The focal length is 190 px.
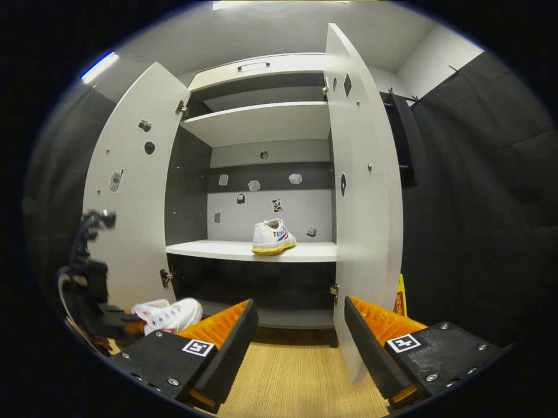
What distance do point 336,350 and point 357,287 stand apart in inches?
13.16

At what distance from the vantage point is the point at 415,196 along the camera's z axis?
0.745 m

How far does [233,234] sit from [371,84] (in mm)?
703

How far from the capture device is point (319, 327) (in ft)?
1.089

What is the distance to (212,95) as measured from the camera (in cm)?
55.3

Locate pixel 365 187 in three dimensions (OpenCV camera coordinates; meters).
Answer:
(0.098, -0.028, 0.194)

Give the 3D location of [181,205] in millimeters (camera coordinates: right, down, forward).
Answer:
(-331, -16, 566)

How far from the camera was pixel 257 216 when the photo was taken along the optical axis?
2.351ft

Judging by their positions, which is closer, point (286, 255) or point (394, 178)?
point (394, 178)

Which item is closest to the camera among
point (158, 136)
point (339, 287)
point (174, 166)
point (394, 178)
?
point (394, 178)

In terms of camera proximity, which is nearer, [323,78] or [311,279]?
[323,78]

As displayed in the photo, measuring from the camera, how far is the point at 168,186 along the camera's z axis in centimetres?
49.2

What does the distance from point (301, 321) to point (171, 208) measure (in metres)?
0.510

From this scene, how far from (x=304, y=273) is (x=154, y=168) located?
24.35 inches

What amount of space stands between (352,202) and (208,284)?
0.589 metres

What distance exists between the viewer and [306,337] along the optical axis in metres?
0.414

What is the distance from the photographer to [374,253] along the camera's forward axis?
16.4 centimetres

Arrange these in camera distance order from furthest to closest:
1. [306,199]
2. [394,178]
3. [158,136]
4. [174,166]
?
[306,199] → [174,166] → [158,136] → [394,178]

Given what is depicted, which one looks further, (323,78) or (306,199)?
(306,199)

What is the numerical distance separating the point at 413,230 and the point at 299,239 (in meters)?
0.574

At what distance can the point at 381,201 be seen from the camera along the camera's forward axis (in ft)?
0.496

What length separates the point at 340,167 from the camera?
1.086 feet

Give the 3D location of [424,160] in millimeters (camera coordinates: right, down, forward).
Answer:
(785, -314, 761)
